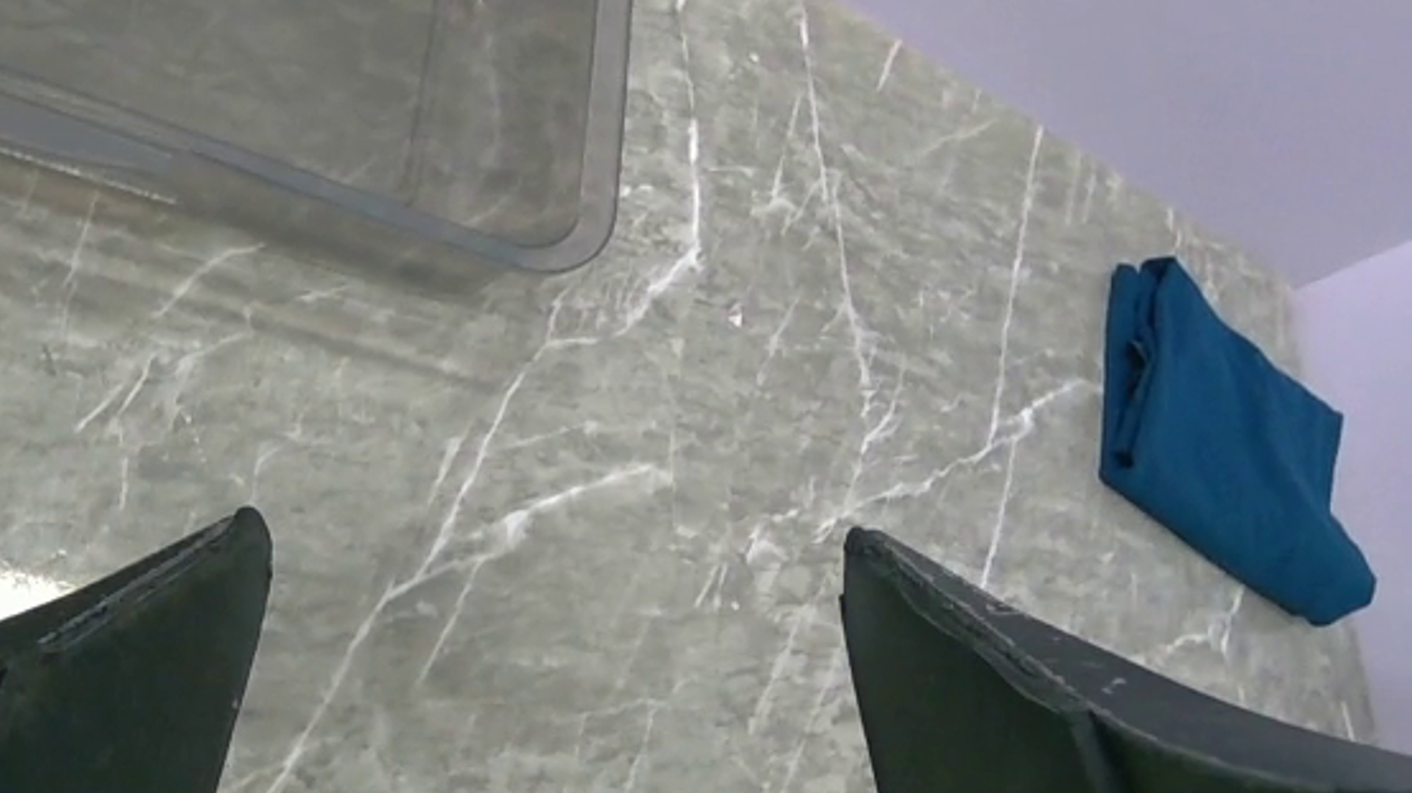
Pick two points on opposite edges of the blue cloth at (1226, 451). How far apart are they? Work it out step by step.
Real size ≈ 25.8 cm
Edge pixels: (1107, 339), (1372, 589)
Apparent size = √((1372 − 1107)² + (589 − 339)²) = 364 px
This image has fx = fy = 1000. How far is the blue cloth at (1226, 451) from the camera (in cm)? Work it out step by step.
Depth = focal length × real size ÷ apparent size = 1000 × 25.8 ÷ 364 = 70.9 cm
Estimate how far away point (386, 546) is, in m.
0.411
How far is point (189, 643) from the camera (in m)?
0.121
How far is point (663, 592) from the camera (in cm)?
46.9
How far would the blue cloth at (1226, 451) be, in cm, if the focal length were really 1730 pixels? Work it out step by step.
Depth = focal length × real size ÷ apparent size = 1730 × 25.8 ÷ 364 = 122.6 cm
